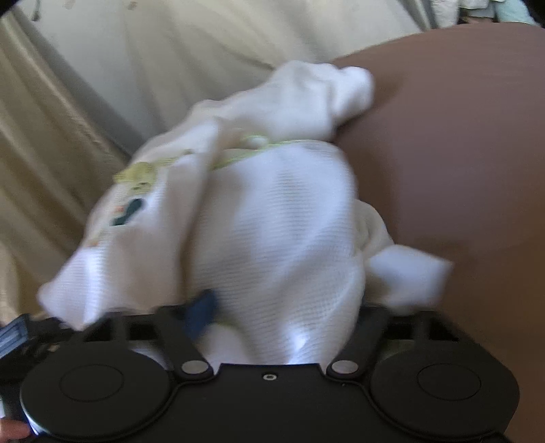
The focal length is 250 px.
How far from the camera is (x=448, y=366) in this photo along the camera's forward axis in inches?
1.91

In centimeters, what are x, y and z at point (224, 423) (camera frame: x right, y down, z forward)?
(-0.8, 3.7, 4.1)

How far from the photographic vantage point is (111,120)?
81.8 cm

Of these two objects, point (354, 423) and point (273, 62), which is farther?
point (273, 62)

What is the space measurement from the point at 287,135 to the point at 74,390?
0.24m

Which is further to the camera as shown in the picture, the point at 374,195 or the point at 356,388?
the point at 374,195

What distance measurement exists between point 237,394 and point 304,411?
0.60 inches

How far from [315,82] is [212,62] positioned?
503 mm

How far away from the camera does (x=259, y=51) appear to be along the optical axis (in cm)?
52.5

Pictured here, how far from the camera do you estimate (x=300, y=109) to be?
225mm

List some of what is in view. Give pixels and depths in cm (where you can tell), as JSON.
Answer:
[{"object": "garment", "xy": [273, 218]}, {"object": "brown counter", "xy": [460, 153]}, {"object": "pale curtain", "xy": [136, 51], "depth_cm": 54.7}]

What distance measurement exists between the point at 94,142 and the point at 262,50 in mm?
687

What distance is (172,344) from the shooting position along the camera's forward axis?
67 mm

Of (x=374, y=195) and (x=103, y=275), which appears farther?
(x=374, y=195)

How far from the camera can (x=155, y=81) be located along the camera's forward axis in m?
0.62

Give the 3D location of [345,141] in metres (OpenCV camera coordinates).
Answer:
(0.072, -0.089, 0.209)

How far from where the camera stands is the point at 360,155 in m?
0.19

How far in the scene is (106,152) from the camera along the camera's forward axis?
79.2cm
